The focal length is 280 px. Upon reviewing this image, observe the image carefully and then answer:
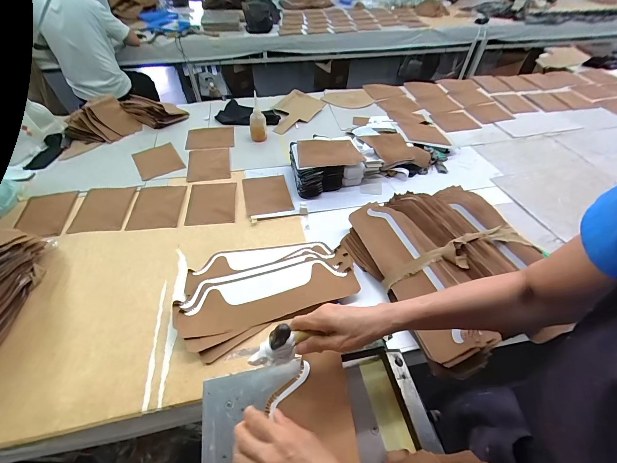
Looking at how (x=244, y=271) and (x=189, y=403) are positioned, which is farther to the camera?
(x=244, y=271)

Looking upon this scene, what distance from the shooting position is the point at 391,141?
101.9 cm

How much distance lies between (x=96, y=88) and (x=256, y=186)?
2.097m

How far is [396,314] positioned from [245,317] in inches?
14.87

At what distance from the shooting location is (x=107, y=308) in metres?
0.649

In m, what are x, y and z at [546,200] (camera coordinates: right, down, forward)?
(0.787, -0.103, 0.914)

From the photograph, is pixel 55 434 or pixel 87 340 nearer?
pixel 55 434

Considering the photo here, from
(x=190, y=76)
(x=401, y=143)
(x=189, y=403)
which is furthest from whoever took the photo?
(x=190, y=76)

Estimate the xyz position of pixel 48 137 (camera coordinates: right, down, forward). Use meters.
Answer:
(-1.044, -0.378, 1.113)

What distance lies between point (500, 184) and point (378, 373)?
899mm

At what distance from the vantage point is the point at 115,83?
211.7cm

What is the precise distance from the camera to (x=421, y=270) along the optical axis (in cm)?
63.5

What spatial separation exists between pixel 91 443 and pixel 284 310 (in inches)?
19.23

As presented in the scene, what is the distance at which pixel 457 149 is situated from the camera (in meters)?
1.123

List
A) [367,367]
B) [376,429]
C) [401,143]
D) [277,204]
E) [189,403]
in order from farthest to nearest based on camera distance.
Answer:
[401,143], [277,204], [189,403], [367,367], [376,429]

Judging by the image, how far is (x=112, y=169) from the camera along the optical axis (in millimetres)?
1025

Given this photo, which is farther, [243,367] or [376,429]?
[243,367]

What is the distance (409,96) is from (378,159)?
2.218 feet

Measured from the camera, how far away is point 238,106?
4.211ft

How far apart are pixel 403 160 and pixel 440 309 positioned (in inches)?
29.89

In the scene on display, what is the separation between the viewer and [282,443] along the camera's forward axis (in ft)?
1.034

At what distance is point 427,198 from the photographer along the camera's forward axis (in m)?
0.783

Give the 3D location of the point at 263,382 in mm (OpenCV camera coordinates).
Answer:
(-71, 236, 433)
